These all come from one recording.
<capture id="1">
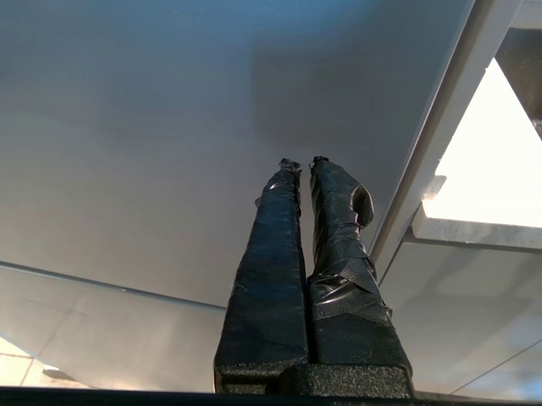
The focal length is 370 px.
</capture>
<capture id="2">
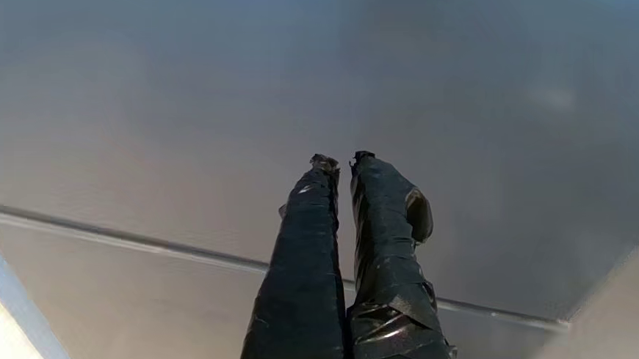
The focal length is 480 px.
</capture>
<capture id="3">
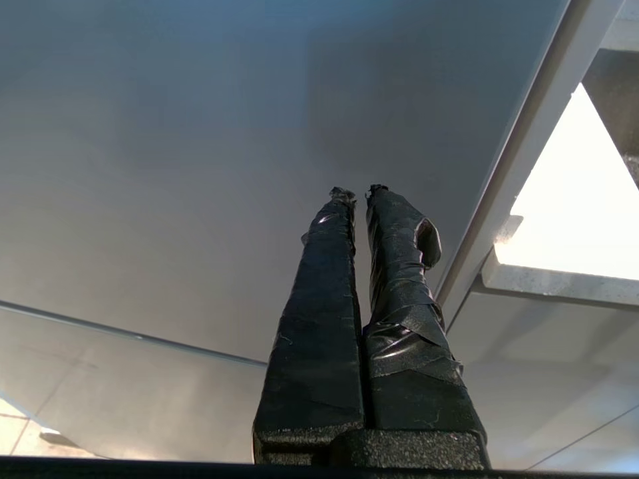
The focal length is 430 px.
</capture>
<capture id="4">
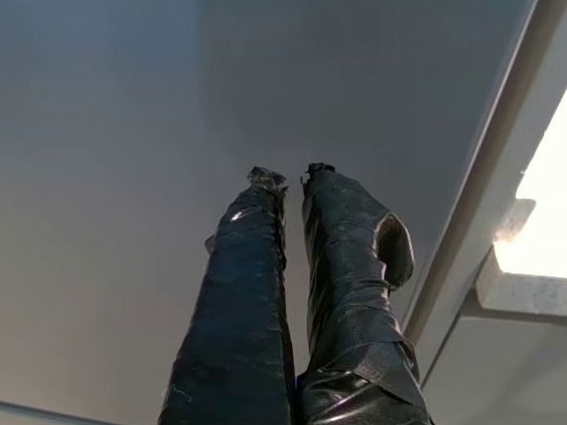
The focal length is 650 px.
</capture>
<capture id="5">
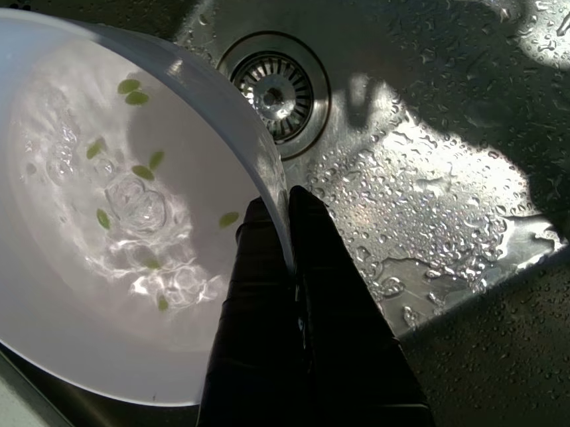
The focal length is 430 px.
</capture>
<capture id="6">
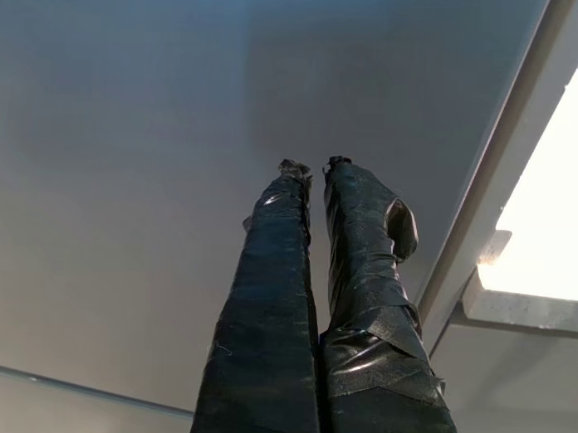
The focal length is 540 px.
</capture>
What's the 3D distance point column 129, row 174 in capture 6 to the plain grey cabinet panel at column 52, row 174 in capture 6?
approximately 3.8 cm

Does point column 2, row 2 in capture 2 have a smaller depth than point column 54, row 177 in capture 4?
no

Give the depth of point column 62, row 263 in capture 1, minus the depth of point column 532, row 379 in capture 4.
-14.5 cm

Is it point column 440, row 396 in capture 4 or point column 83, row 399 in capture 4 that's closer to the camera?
point column 83, row 399 in capture 4

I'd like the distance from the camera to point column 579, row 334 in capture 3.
approximately 50.3 cm

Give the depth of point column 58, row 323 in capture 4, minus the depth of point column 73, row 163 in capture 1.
5.3 cm

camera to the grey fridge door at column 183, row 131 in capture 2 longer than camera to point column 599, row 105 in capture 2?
yes

